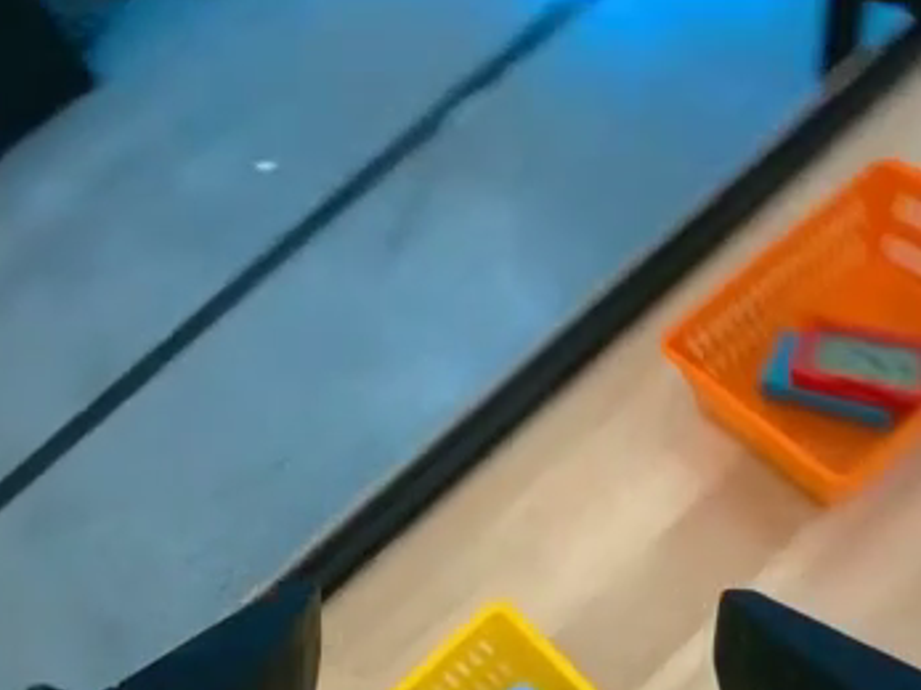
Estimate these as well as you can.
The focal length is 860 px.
Prompt: For the next grasp on the red-framed digital clock, shift left or shift right?
Response: right

Prompt: For the next grasp on the orange tray at [909, 261], shift left or shift right?
Response: right

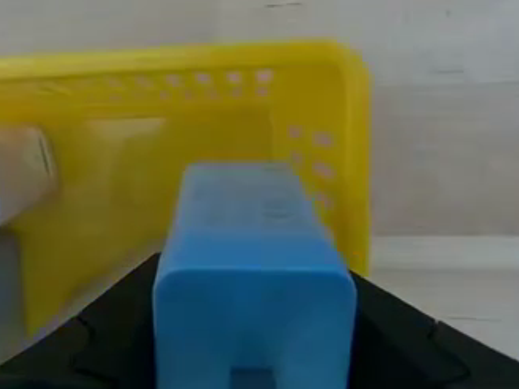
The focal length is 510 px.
Prompt: For the next grasp on the yellow tray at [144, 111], shift left or shift right?
Response: left

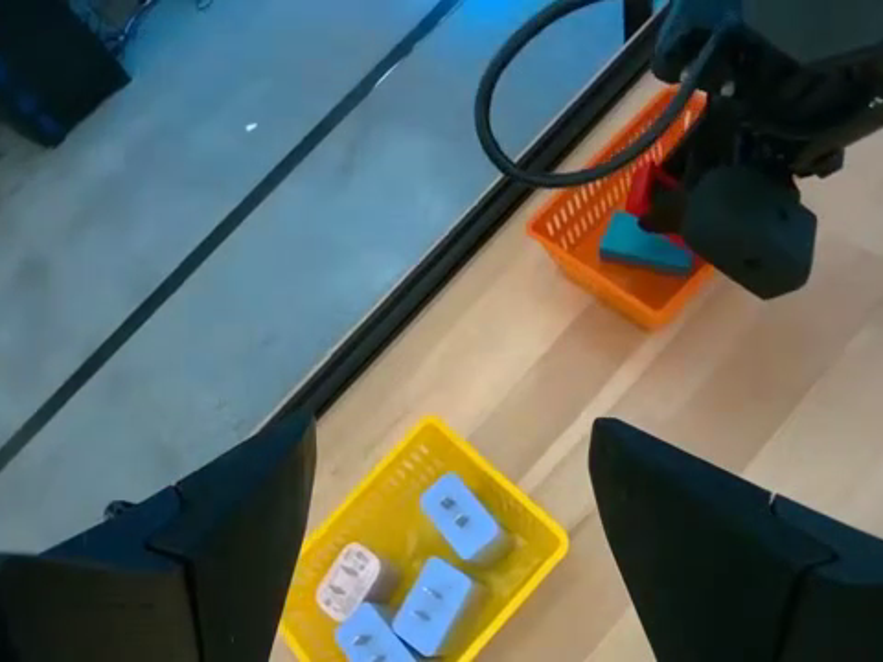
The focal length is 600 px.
Prompt: For the next grasp on the yellow tray at [379, 521], shift left or shift right?
Response: left

